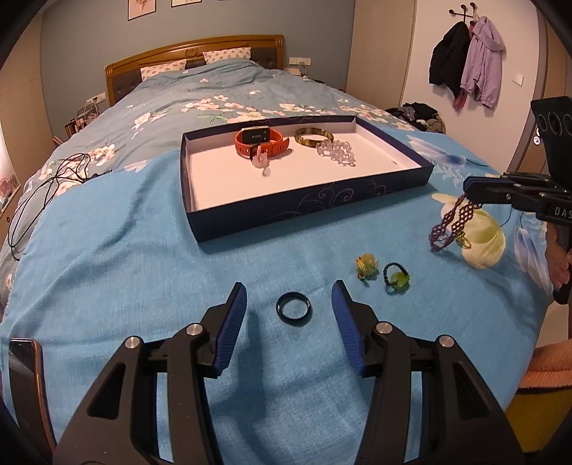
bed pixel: (x=107, y=250)
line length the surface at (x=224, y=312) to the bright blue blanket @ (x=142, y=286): 9.6 cm
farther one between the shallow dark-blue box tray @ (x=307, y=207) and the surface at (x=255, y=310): The shallow dark-blue box tray @ (x=307, y=207)
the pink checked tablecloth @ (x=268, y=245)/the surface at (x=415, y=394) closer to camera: Not in frame
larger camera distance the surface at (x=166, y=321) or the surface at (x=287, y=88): The surface at (x=287, y=88)
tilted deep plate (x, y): No tilted deep plate visible
